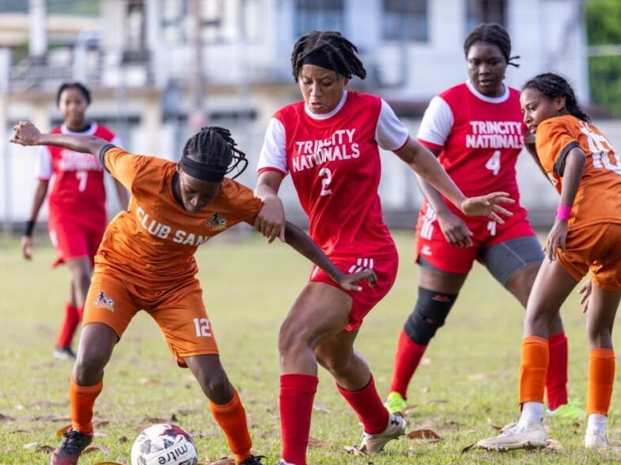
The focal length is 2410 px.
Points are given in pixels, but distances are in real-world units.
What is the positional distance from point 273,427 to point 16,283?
22789 mm

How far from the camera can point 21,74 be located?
7185 centimetres

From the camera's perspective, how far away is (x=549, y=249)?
11638 millimetres

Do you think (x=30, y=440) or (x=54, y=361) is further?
(x=54, y=361)

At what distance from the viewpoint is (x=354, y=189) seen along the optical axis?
11406 mm

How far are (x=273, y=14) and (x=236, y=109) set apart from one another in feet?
9.64

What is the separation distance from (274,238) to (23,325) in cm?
1506

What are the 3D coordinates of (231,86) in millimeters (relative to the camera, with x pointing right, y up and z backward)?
(-2232, 4106, -67828)

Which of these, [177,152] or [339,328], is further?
[177,152]

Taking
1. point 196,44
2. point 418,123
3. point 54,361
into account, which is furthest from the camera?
point 418,123

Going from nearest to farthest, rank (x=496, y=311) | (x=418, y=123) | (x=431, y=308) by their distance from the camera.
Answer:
(x=431, y=308), (x=496, y=311), (x=418, y=123)

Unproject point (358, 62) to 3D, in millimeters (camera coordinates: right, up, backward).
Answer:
(232, 818, -11564)

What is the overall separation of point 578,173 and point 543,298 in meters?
0.95

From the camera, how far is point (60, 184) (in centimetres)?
2037

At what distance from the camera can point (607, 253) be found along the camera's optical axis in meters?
11.9

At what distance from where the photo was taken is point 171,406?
1527 centimetres

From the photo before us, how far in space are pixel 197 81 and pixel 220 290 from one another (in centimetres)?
2135

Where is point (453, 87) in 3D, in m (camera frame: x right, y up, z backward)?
(0.86, 0.88, -14.56)

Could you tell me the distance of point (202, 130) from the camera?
36.3 feet

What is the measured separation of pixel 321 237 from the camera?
11601 mm

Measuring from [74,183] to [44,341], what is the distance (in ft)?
8.70

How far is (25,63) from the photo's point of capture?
7972 cm

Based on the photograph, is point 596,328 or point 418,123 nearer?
point 596,328
